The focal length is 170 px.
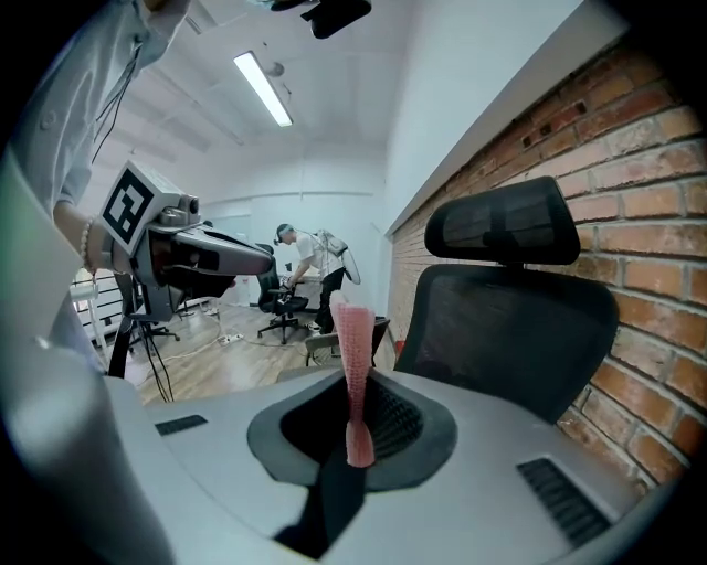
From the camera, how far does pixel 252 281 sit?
3204mm

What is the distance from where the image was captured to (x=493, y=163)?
425 millimetres

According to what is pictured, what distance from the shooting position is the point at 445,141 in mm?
507

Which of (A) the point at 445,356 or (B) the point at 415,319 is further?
(B) the point at 415,319

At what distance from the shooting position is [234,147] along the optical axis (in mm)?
2752

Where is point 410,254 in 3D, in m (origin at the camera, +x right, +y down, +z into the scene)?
(0.544, -0.297, 1.635)

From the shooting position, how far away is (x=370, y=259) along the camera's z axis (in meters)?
3.006

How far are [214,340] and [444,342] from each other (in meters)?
2.480

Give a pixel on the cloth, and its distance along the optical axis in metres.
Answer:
[356,370], 0.094 metres

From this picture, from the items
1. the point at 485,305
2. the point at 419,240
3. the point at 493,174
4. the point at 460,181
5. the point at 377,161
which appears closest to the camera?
the point at 485,305

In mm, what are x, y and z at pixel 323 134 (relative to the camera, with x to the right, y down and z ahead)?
(-671, -2971, 2608)

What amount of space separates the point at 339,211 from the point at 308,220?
0.615m

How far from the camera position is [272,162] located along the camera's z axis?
282.3 cm

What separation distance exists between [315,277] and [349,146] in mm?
2666

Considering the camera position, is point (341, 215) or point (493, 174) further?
point (341, 215)

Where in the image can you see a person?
[310, 259]

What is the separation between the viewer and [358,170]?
2.792 m

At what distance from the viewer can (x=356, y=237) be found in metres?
2.971

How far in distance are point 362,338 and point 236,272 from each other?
0.142m
